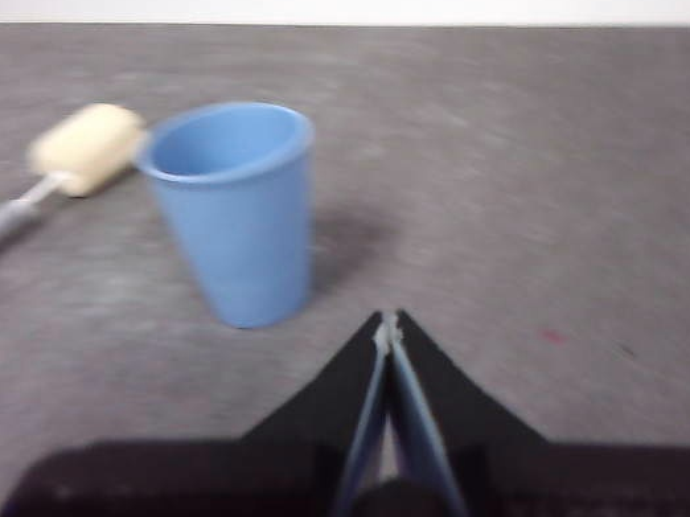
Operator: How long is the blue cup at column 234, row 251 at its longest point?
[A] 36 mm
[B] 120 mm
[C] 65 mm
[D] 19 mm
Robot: B
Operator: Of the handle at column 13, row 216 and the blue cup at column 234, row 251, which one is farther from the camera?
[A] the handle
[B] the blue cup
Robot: A
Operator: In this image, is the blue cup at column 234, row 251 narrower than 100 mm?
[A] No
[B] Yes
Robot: B
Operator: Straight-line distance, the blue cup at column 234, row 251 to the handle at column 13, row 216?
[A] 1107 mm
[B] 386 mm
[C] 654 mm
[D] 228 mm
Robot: D
